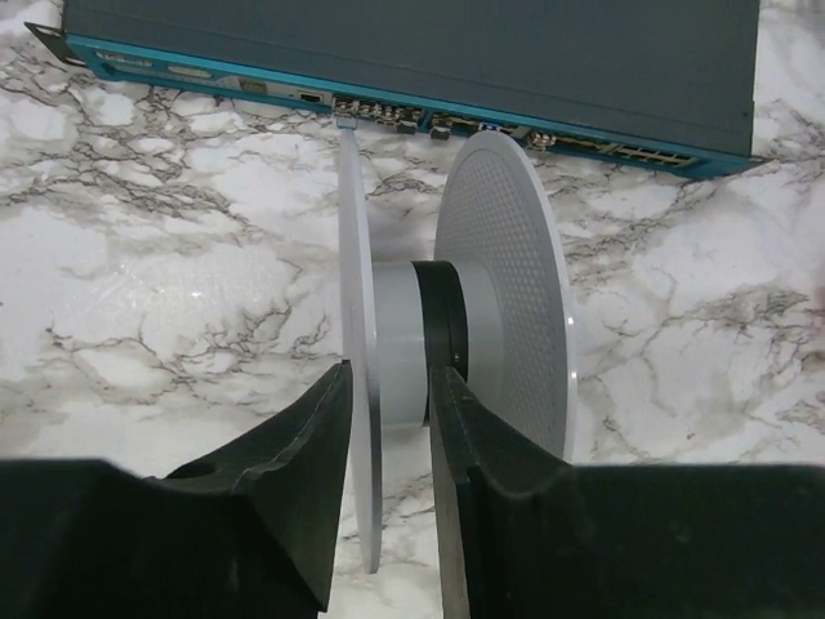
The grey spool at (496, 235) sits 86 mm from the gripper's fingertips.
